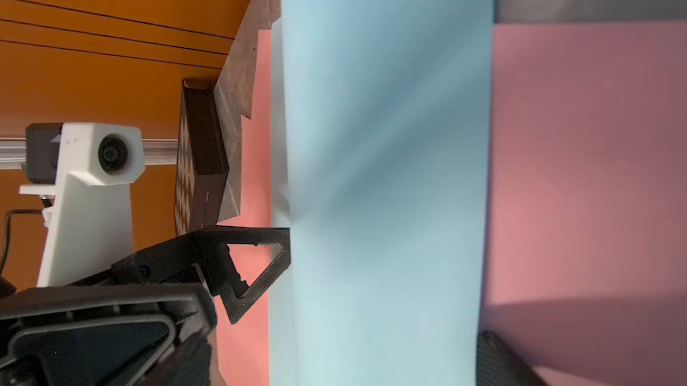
Distance from the claw tips to the pink paper located at <640, 281> is estimated at 3.0 inches.
